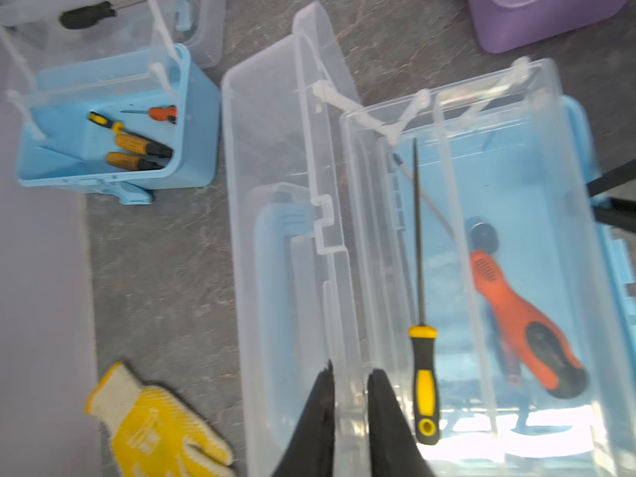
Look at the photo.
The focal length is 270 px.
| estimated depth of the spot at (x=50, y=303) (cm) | 42.7 |
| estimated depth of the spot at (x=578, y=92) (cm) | 25.5 |
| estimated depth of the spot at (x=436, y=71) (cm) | 30.3 |
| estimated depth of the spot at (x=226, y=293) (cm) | 36.5 |
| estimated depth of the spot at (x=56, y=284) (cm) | 43.8 |
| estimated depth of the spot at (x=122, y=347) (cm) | 41.1 |
